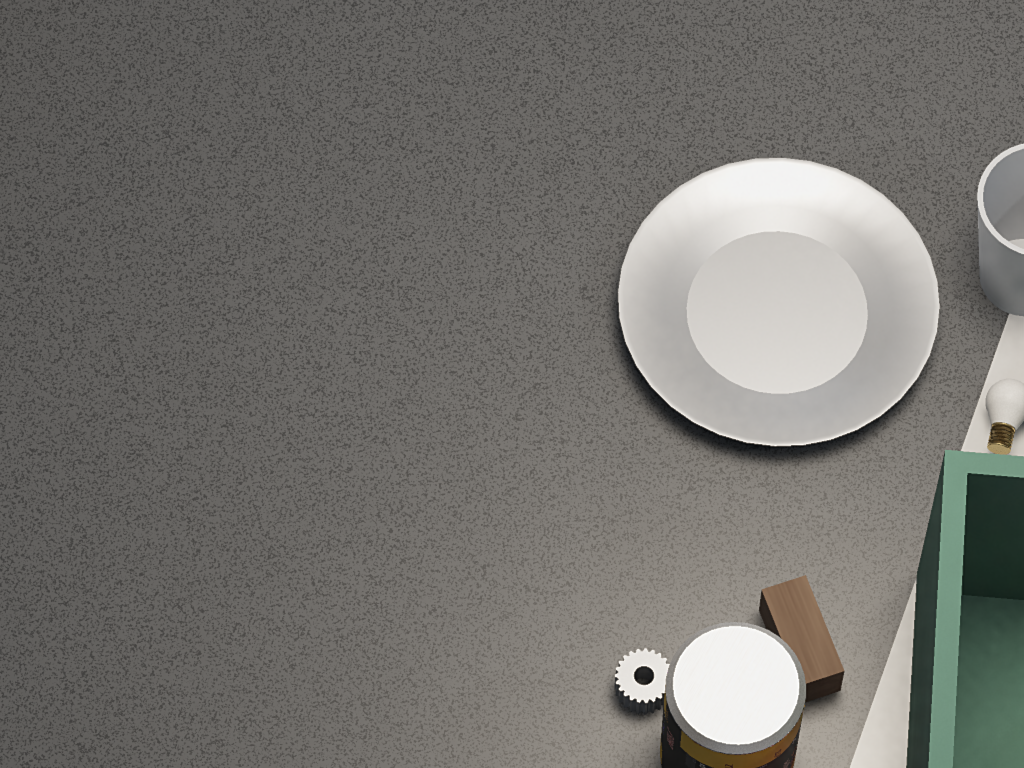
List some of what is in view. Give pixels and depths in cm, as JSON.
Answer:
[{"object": "gear", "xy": [636, 671], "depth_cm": 218.8}, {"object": "can", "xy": [732, 700], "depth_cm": 207.9}]

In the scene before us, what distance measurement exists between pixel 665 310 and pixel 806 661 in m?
0.237

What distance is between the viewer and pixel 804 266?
90.72 inches

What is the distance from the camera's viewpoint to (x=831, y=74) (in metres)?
2.362

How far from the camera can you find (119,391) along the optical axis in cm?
227.7

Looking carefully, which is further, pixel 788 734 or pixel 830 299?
pixel 830 299

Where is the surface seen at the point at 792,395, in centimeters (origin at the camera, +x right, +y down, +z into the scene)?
(16.0, 0.7, 226.9)

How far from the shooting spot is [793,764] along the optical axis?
7.084 ft

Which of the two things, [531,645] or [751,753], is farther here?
[531,645]

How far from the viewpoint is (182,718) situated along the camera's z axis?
219.3 centimetres

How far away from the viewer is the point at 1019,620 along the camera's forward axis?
2210mm

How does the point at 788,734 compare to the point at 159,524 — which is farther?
the point at 159,524

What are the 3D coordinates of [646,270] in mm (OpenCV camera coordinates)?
(78, -65, 2291)

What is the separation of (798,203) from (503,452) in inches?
9.08

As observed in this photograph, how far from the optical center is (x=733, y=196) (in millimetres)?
2313

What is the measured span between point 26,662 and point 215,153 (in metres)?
0.334

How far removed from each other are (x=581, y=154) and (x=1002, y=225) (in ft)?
0.824

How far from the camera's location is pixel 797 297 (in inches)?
90.39
